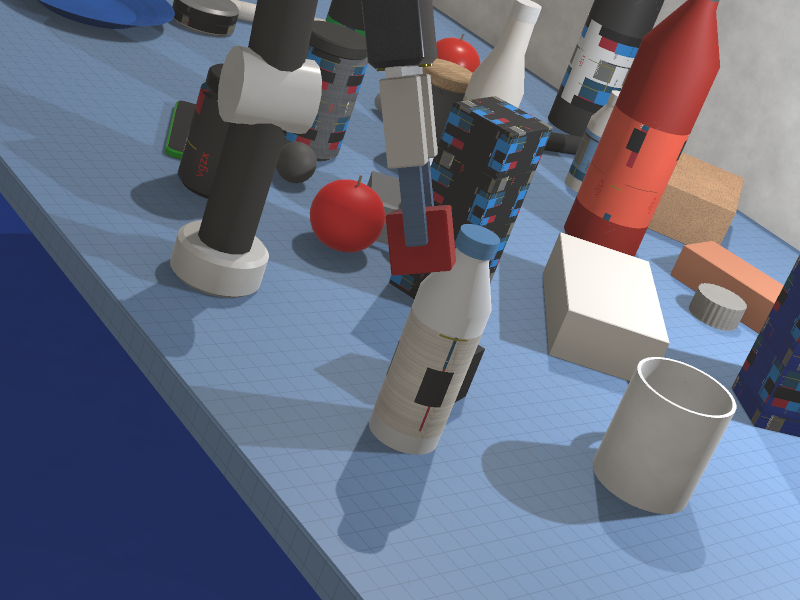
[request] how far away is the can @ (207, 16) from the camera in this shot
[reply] about 1.70 meters
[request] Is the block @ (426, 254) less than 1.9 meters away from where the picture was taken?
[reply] yes
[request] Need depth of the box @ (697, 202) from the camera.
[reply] about 1.58 meters
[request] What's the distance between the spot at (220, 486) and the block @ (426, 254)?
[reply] about 1.74 meters
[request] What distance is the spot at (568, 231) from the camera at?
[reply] about 1.51 meters
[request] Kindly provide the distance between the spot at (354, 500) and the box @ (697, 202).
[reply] about 0.80 meters
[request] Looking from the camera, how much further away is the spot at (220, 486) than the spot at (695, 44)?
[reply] about 1.07 meters
